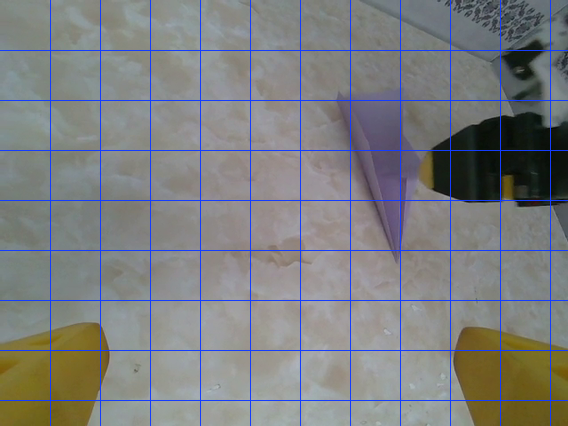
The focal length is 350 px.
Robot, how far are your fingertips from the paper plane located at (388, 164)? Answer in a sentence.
Distance from the claw tips to the paper plane located at (388, 164) is estimated at 36.0 cm.
